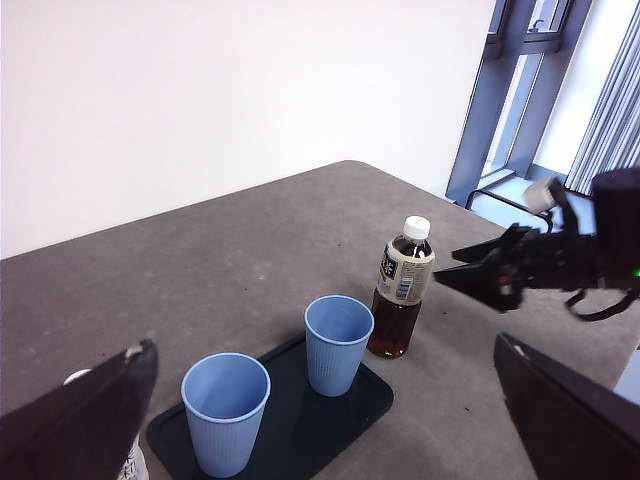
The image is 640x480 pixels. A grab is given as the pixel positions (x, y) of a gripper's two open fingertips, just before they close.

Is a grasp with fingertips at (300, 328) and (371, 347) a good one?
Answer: Yes

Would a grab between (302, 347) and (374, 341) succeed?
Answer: Yes

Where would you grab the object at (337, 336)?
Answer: [[300, 328], [372, 342]]

